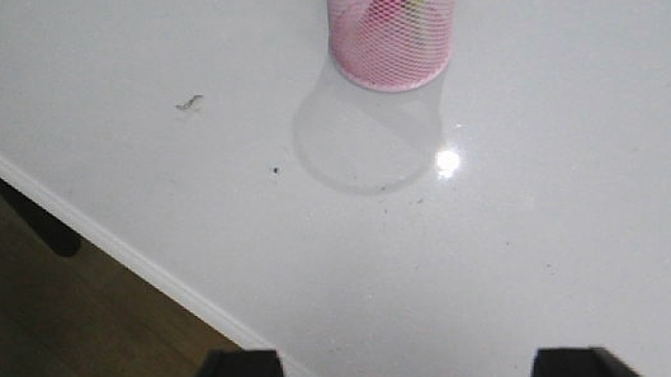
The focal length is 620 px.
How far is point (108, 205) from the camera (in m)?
0.358
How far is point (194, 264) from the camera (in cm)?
34.2
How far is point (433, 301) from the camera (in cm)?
33.6
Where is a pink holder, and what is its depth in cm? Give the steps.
Pixel: (390, 8)
Edge pixels: (329, 14), (452, 14)
Span in the image = 452 - 329 = 123 px
Physical span: about 7.1 cm
Depth = focal length * physical span / span in the image = 620 * 7.1 / 123 = 35.8 cm
